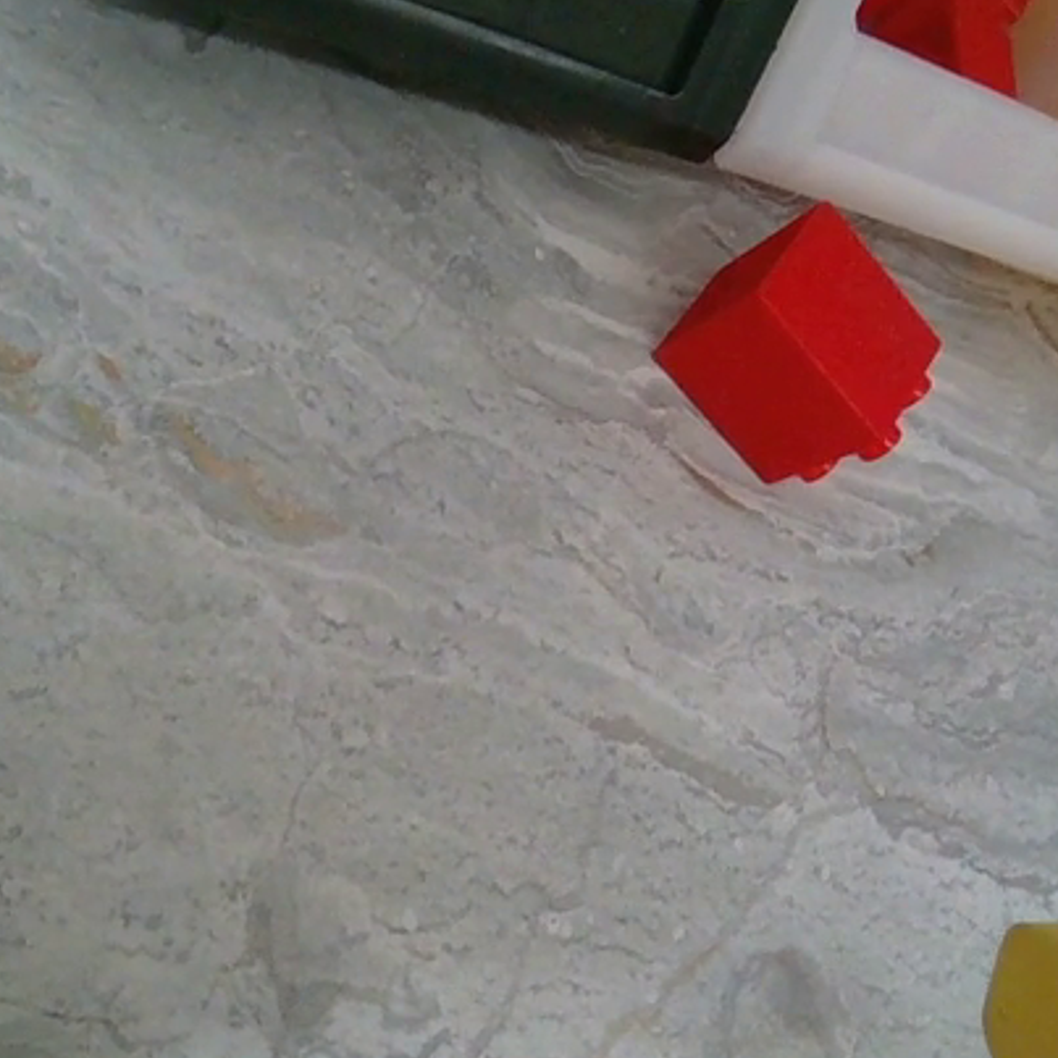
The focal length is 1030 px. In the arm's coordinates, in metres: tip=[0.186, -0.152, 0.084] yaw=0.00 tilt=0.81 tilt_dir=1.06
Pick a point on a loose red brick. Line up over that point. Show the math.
Loose red brick: at (799, 339)
Going straight down, the gripper lands at: (253, 927)
Error right in the picture ≈ 0.088 m
Error up in the picture ≈ 0.101 m
Picture right, in the arm's axes = (cos(yaw), sin(yaw)) = (cos(0.00), sin(0.00)) = (1.000, 0.000)
Picture up, in the arm's axes = (-sin(yaw), cos(yaw)) = (0.000, 1.000)
Move = error right · picture right + error up · picture up = 0.088 · (1.000, 0.000) + 0.101 · (0.000, 1.000) = (0.088, 0.101) m
Goal = tip + move = (0.186, -0.152) + (0.088, 0.101) = (0.274, -0.051) m
Length of the move = √(0.088² + 0.101²) = 0.134 m
Lined up before the move (within 0.02 m)? 0.134 ≥ 0.02, so no
